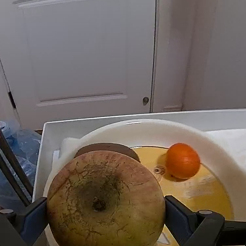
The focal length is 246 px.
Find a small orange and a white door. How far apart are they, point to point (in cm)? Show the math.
Small orange: pixel (183, 159), depth ≈ 23.5 cm
White door: pixel (76, 15), depth ≈ 97.3 cm
Offset in the image plane ≈ 62.2 cm
Depth offset = 97.3 - 23.5 = 73.8 cm
Distance = √(offset in the image plane² + depth offset²) = √(62.2² + 73.8²) = 96.5 cm
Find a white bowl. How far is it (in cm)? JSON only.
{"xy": [214, 144], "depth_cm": 25.1}
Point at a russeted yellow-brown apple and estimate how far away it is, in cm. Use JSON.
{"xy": [106, 207], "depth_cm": 12.1}
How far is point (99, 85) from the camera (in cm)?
126.0
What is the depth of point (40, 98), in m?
1.28
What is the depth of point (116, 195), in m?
0.12
